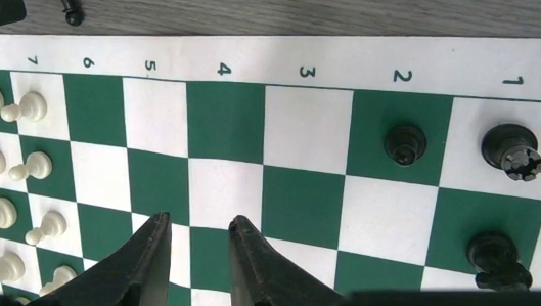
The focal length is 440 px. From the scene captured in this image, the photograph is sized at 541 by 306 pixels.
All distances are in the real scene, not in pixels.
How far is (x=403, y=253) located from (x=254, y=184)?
7.2 centimetres

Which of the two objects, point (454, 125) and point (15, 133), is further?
point (15, 133)

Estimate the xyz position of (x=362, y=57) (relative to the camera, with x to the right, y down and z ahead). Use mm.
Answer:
(36, -38, 185)

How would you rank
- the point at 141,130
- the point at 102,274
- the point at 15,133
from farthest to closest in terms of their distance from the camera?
1. the point at 15,133
2. the point at 141,130
3. the point at 102,274

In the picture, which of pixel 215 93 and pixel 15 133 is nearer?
pixel 215 93

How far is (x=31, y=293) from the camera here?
275mm

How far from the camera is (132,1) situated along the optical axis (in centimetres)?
20.3

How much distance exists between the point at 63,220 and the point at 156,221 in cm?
15.0

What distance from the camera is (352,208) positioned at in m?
0.202

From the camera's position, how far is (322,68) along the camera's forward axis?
7.47 inches

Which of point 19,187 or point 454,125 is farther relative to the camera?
point 19,187

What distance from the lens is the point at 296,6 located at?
187mm

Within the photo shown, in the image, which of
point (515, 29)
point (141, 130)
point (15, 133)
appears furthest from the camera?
point (15, 133)

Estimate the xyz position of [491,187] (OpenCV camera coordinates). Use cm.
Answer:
(8.5, 1.4, 18.6)

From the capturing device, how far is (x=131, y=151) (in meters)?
0.224

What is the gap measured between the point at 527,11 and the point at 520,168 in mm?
55

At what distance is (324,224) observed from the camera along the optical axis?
0.208 m

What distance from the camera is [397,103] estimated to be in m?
0.187

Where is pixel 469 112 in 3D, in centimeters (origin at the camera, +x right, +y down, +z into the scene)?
(7.5, -1.5, 18.1)

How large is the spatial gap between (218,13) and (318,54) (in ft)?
0.156

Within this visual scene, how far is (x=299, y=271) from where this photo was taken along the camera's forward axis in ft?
0.313

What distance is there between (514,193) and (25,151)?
24.6 cm

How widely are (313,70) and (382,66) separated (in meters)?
0.027
